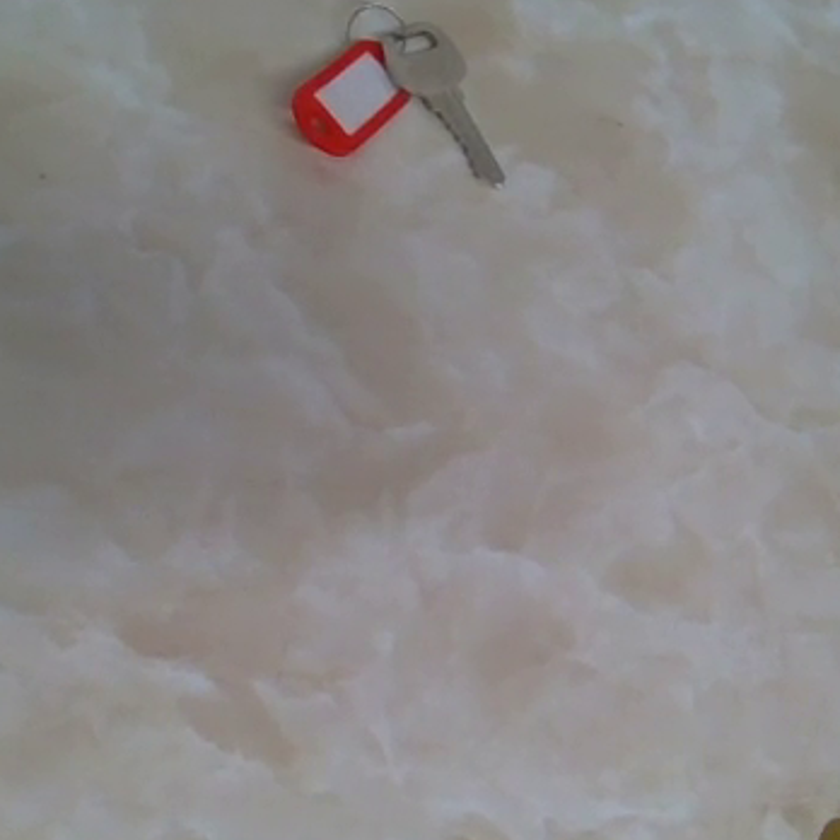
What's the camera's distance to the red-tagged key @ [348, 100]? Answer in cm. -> 26.2 cm.
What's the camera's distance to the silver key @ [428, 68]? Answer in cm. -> 27.5 cm.
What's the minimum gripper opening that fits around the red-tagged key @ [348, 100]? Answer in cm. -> Around 2.2 cm across.
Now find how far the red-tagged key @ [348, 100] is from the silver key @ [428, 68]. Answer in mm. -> Estimated: 30 mm.
